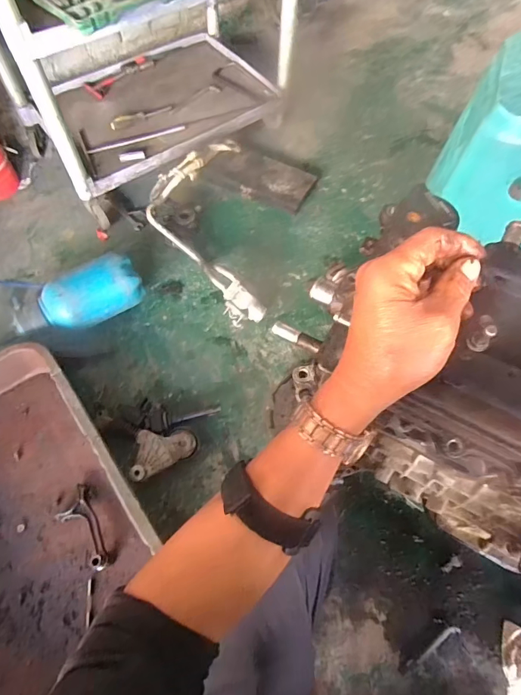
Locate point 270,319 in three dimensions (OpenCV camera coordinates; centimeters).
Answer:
(2.4, -6.8, 98.7)

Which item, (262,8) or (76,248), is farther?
(262,8)

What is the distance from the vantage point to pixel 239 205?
1.156 m

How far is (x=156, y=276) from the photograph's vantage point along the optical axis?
3.461ft

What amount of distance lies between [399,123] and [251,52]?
2.198 feet

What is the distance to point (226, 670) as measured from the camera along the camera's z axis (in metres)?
0.371

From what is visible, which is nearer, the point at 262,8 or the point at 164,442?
the point at 164,442

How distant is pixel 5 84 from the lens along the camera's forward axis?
41.62 inches

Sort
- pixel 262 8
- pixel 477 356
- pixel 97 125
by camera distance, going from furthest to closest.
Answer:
1. pixel 262 8
2. pixel 97 125
3. pixel 477 356

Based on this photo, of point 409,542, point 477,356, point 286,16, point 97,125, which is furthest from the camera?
point 97,125

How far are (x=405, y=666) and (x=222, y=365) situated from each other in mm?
644

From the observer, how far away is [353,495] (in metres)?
0.818

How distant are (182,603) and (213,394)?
65.1 centimetres

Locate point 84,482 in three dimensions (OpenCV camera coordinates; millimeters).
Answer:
(-348, 267, 807)

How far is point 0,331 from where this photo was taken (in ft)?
3.348

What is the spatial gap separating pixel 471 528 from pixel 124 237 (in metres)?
1.017

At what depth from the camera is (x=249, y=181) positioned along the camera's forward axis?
1179 mm

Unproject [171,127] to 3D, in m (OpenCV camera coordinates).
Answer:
(-0.242, -0.601, 1.118)

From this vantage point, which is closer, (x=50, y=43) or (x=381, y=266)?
(x=381, y=266)

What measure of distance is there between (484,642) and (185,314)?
0.878 meters

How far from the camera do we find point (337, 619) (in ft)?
2.343

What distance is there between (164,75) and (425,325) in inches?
53.39

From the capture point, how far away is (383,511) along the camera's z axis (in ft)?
2.643
